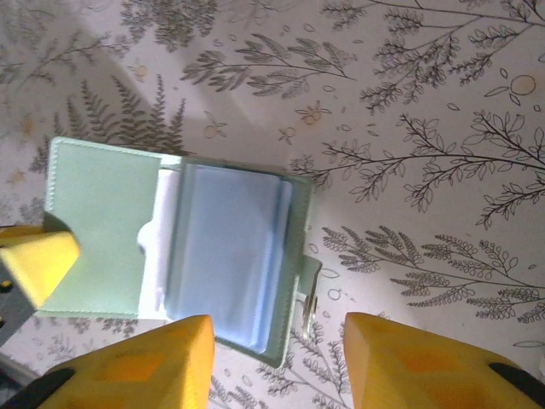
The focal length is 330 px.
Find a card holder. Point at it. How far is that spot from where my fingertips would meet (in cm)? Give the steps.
Where the fingertips would meet: pixel (279, 331), depth: about 9.3 cm
Card holder: pixel (133, 206), depth: about 19.8 cm
Forward = object depth - fingertip depth = 19.8 - 9.3 = 10.5 cm
Right of the fingertips: about -8.6 cm
Down from the fingertips: about -3.4 cm
Total distance = sqrt(forward^2 + right^2 + down^2) = sqrt(10.5^2 + (-8.6)^2 + (-3.4)^2) = 14.0 cm
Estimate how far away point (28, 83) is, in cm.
27.3
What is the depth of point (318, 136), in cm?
17.8
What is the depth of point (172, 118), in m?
0.215
